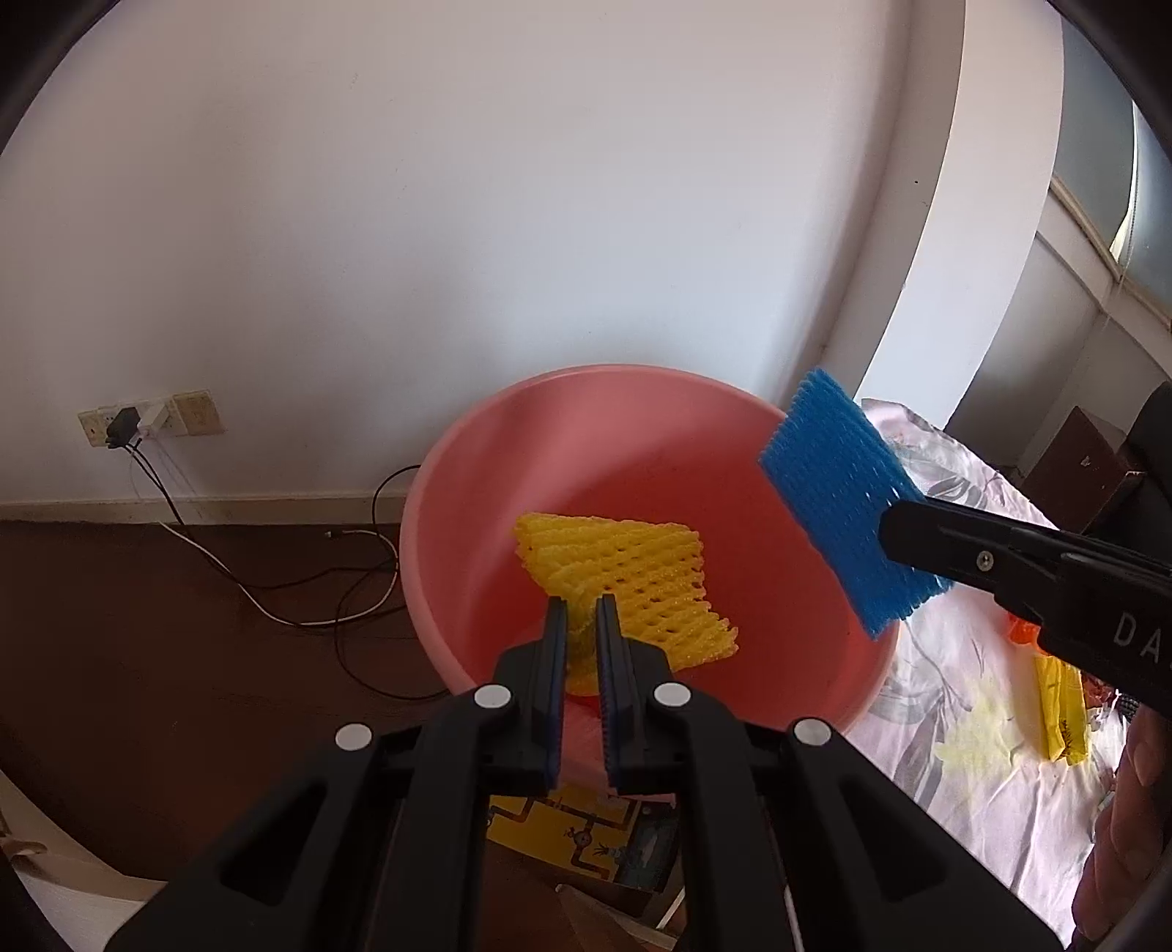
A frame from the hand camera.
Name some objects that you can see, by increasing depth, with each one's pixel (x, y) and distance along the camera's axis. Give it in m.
- yellow printed box: [624, 841]; 0.269 m
- pink plastic basin: [652, 444]; 0.279 m

